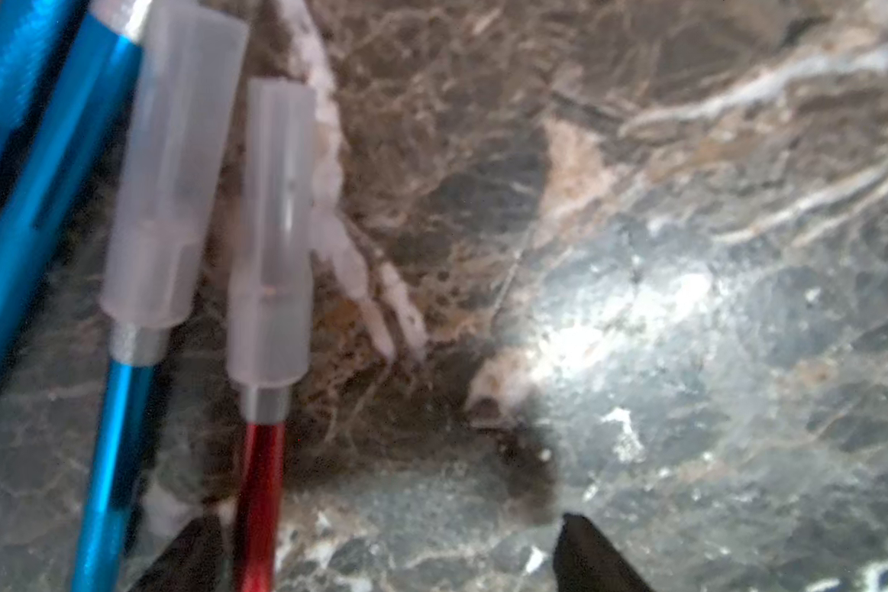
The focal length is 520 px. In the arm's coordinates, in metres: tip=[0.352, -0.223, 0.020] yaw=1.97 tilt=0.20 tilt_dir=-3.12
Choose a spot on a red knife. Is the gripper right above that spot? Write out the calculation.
Red knife: at (256, 561)
Where the gripper would land: (384, 525)
Offset right in the picture: about -0.023 m
Offset up in the picture: about 0.000 m
Picture right, in the arm's axes = (cos(yaw), sin(yaw)) = (cos(1.97), sin(1.97)) = (-0.389, 0.921)
Picture up, in the arm's axes = (-sin(yaw), cos(yaw)) = (-0.921, -0.389)
Move = offset right * picture right + offset up * picture up = -0.023 * (-0.389, 0.921) + 0.000 * (-0.921, -0.389) = (0.009, -0.021) m
Goal = tip + move = (0.352, -0.223) + (0.009, -0.021) = (0.361, -0.244) m
Distance to move = sqrt(0.009^2 + (-0.021)^2) = 0.023 m
Lined up (within 0.02 m)? 0.023 >= 0.02, so no
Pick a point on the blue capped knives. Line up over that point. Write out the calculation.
Blue capped knives: at (16, 284)
Where the gripper would land: (384, 525)
Offset right in the picture: about -0.053 m
Offset up in the picture: about 0.050 m
Picture right, in the arm's axes = (cos(yaw), sin(yaw)) = (cos(1.97), sin(1.97)) = (-0.389, 0.921)
Picture up, in the arm's axes = (-sin(yaw), cos(yaw)) = (-0.921, -0.389)
Move = offset right * picture right + offset up * picture up = -0.053 * (-0.389, 0.921) + 0.050 * (-0.921, -0.389) = (-0.025, -0.068) m
Goal = tip + move = (0.352, -0.223) + (-0.025, -0.068) = (0.327, -0.291) m
Distance to move = sqrt((-0.025)^2 + (-0.068)^2) = 0.072 m
Lined up before moving (within 0.02 m)? 0.072 >= 0.02, so no
